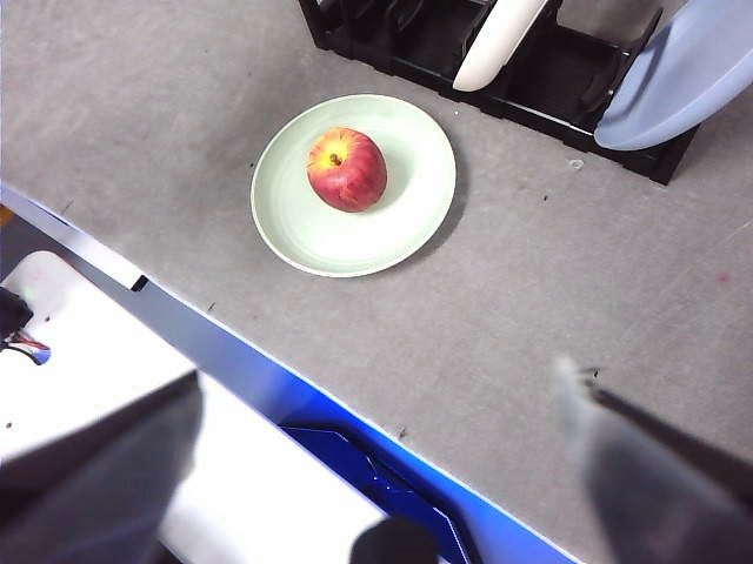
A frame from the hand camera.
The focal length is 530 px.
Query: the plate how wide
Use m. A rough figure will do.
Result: 0.20 meters
